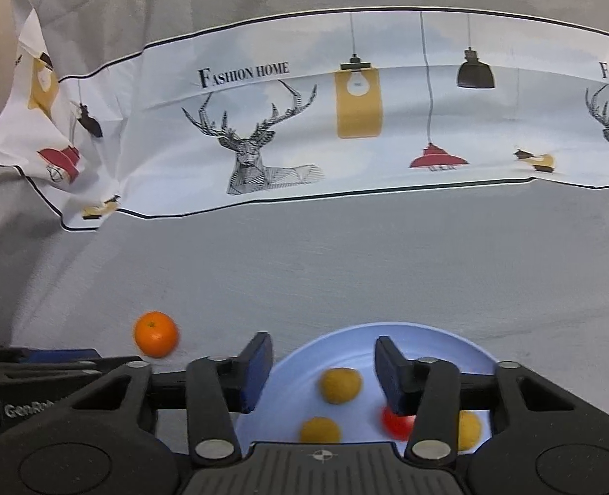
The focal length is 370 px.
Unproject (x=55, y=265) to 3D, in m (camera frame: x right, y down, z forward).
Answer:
(-0.324, 0.021, 0.398)

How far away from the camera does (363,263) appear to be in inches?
13.69

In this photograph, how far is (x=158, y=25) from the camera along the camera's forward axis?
43.1cm

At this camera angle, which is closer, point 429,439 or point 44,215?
point 429,439

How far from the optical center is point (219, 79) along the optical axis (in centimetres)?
48.0

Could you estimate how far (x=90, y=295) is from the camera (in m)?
0.353

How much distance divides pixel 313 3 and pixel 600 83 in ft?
1.545

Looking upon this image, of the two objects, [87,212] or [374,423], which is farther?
[87,212]

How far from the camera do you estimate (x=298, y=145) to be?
499 millimetres

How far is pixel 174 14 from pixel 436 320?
0.509 m

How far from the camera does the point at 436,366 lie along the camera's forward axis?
0.092 m

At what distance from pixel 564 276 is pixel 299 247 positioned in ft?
0.892

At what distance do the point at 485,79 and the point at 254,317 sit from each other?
44.4 cm

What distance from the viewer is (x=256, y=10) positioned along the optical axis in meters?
0.427

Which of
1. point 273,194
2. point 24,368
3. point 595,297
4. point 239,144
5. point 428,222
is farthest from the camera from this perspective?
point 239,144

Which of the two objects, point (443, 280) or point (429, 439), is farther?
point (443, 280)

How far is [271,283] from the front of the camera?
343mm

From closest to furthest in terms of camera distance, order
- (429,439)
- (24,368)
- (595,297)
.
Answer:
1. (429,439)
2. (24,368)
3. (595,297)

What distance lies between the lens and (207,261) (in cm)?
37.6

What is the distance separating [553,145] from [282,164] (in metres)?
0.418

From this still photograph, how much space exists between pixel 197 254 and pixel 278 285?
104 millimetres

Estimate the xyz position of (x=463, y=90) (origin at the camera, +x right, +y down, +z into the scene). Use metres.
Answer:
(0.220, -0.223, 0.451)

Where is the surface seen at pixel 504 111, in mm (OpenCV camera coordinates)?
(290, -203, 456)
